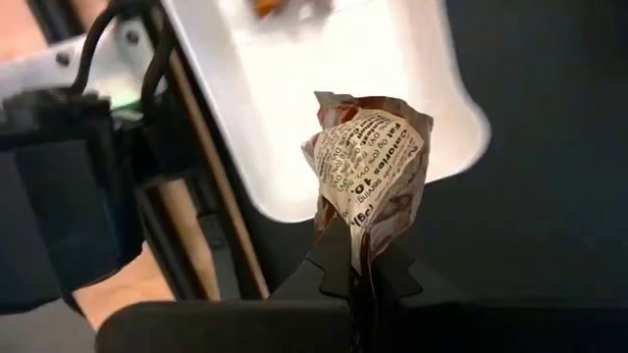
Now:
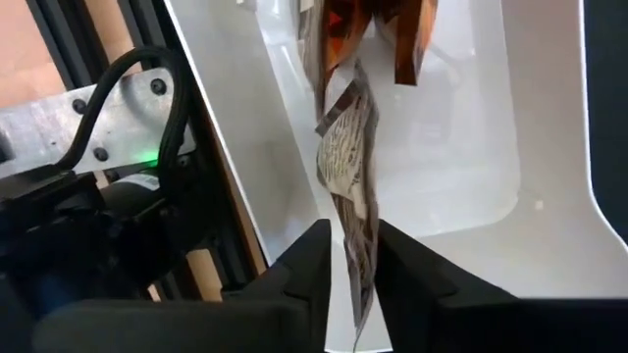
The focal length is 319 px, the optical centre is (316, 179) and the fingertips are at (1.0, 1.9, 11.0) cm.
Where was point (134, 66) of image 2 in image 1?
[111, 19]
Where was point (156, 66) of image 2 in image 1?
[129, 19]
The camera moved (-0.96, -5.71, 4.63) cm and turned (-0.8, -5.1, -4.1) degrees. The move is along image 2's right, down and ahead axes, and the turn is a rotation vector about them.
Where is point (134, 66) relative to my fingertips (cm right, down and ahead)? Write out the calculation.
Same point in image 1: (111, 19)
Lens distortion: small
With the camera's turn undone = (111, 19) rotated by (0.8, 5.1, 4.1) degrees = (159, 9)
Disparity in y = 9 − 66 = -57 px
Pixels from centre = 9 − 179 = -170 px
Depth = (focal length × move down − pixels from centre × move ahead) ÷ disparity = (319 × (-5.71) − (-170) × 4.63) ÷ (-57) = (-1821.49 − (-787.1)) ÷ (-57) = -1034.39 ÷ (-57) = 18.1 cm
Right of the camera = (x − centre x) × depth ÷ focal length = (134 − 316) × 18.1 ÷ 319 = -10.3 cm
Down from the camera = (y − centre y) × depth ÷ focal length = (66 − 179) × 18.1 ÷ 319 = -6.4 cm
From the fingertips = (right, down, depth) − fingertips = (-10.3, -6.4, 18.1) − (1.0, 1.9, 11.0) = (-11.3, -8.3, 7.1) cm
Between the fingers? no
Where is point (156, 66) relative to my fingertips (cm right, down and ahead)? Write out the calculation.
Same point in image 1: (129, 19)
Lens distortion: small
With the camera's turn undone = (129, 19) rotated by (0.8, 5.1, 4.1) degrees = (176, 9)
Disparity in y = 9 − 66 = -57 px
Pixels from centre = 9 − 179 = -170 px
Depth = (focal length × move down − pixels from centre × move ahead) ÷ disparity = (319 × (-5.71) − (-170) × 4.63) ÷ (-57) = (-1821.49 − (-787.1)) ÷ (-57) = -1034.39 ÷ (-57) = 18.1 cm
Right of the camera ≈ -9.2 cm
Down from the camera ≈ -6.5 cm
From the fingertips = (right, down, depth) − fingertips = (-9.2, -6.5, 18.1) − (1.0, 1.9, 11.0) = (-10.2, -8.4, 7.1) cm
Between the fingers? no
